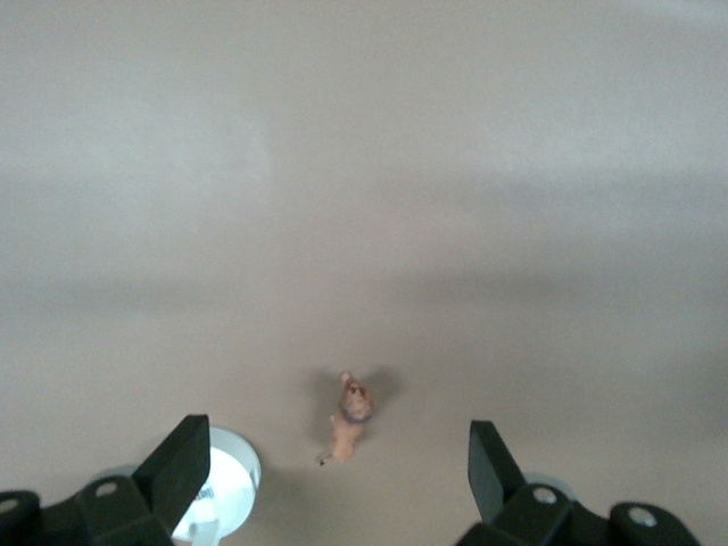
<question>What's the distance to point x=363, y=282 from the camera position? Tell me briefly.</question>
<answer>From where the picture was taken, point x=363, y=282 is about 44.7 centimetres away.</answer>
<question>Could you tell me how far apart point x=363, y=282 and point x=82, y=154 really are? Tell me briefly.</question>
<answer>Straight-line distance, point x=363, y=282 to point x=82, y=154: 28.9 centimetres.</answer>
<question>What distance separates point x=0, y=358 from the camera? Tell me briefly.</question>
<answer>Seen from the camera, point x=0, y=358 lies at a depth of 44.5 centimetres.</answer>
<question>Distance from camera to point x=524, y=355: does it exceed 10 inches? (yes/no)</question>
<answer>yes</answer>
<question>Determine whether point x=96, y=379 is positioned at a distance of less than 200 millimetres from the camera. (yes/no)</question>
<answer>no</answer>
